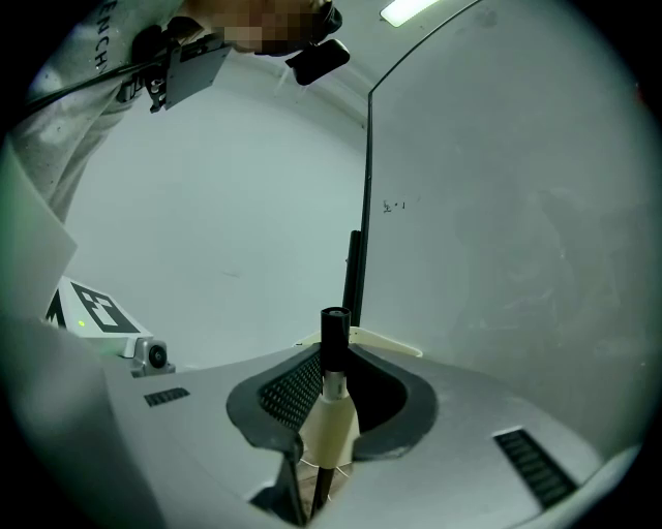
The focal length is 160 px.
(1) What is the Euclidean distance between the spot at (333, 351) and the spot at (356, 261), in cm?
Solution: 19.7
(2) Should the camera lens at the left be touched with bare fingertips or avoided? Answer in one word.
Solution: Avoided
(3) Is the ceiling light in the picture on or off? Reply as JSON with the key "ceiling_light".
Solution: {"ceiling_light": "on"}
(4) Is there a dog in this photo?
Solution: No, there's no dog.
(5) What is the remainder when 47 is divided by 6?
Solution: It's 5.
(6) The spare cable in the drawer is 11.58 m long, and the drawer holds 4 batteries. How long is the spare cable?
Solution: 11.58 m
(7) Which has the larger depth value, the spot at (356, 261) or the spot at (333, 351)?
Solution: spot at (356, 261)
